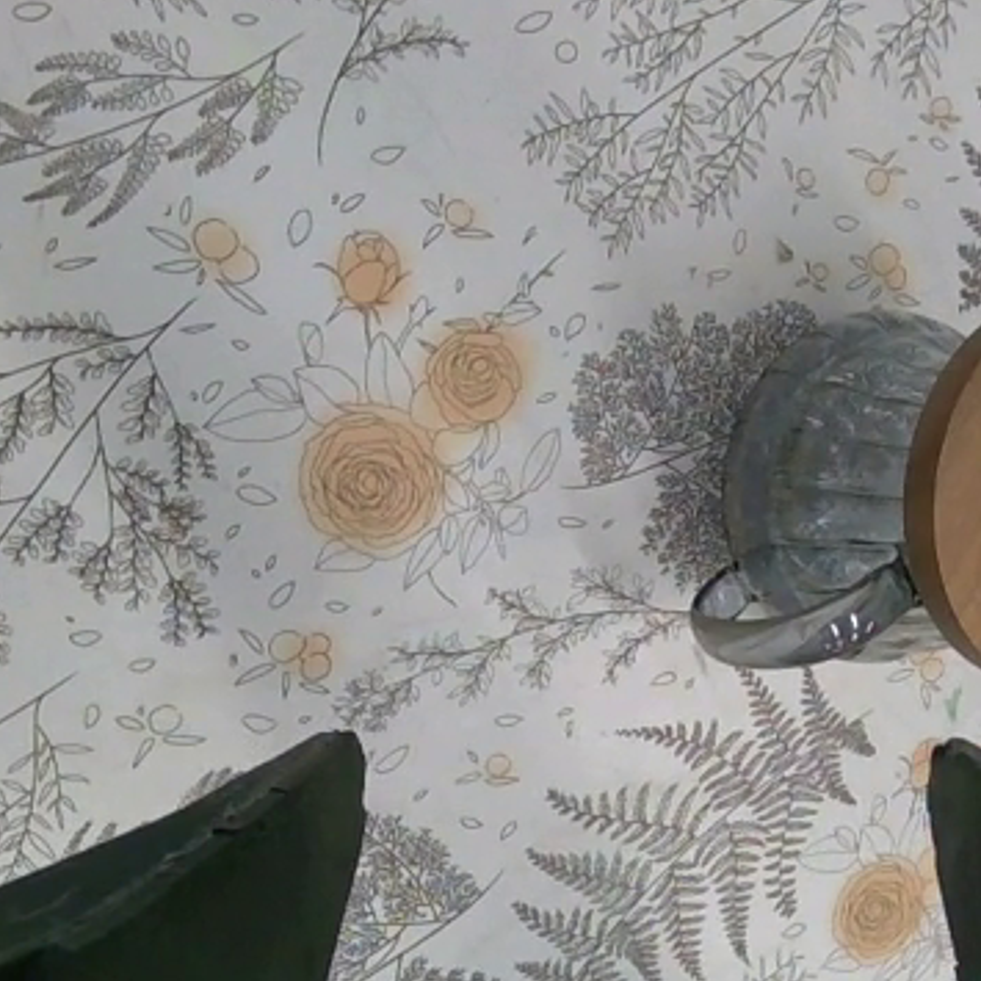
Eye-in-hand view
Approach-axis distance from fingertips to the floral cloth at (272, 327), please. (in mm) 158 millimetres
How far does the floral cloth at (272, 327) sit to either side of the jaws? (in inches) left by 3.9 inches
